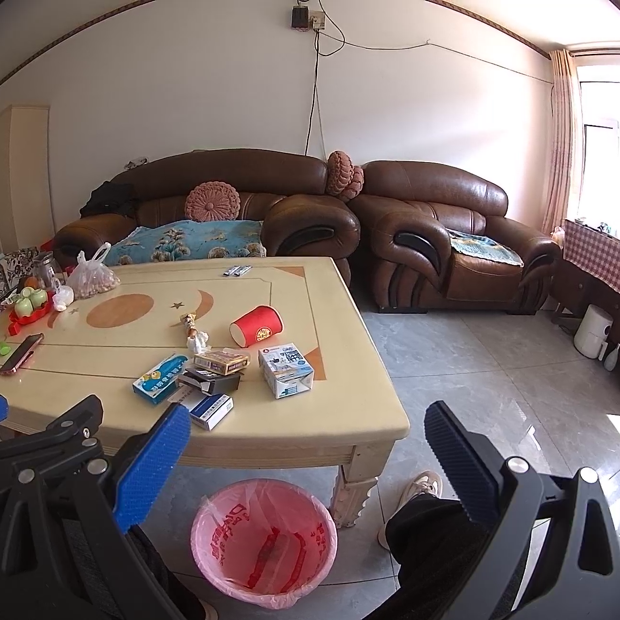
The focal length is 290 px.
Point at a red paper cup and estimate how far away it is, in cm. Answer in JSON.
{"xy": [261, 324], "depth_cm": 56.0}
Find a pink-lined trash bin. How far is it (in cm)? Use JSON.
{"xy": [263, 539], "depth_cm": 57.9}
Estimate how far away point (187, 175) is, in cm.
173.2
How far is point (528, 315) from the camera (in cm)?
175.7
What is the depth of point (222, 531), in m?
0.487
